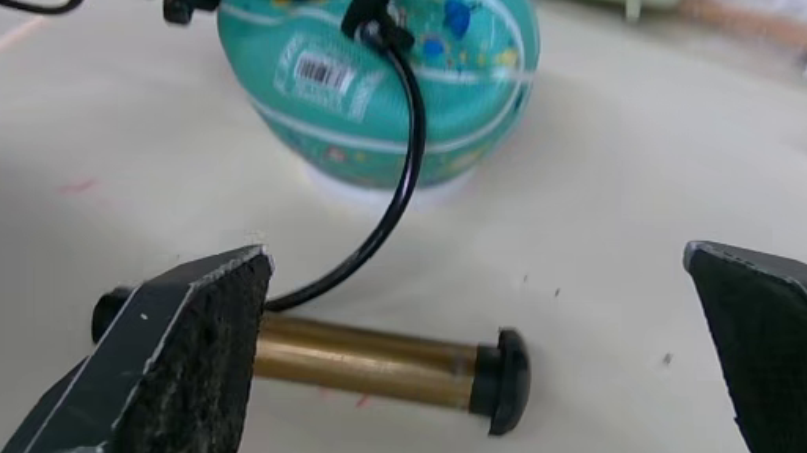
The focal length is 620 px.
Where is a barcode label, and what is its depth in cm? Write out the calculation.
Position in the image: (320, 71)
Edges: (297, 62), (351, 80)
Span in the image = √((351 − 297)² + (80 − 62)²) = 57 px
Real span ≈ 2.9 cm
Distance = focal length × real span ÷ span in the image = 620 × 2.9 ÷ 57 = 31.5 cm
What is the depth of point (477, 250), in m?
0.347
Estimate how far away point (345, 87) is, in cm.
29.9
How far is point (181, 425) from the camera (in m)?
0.068
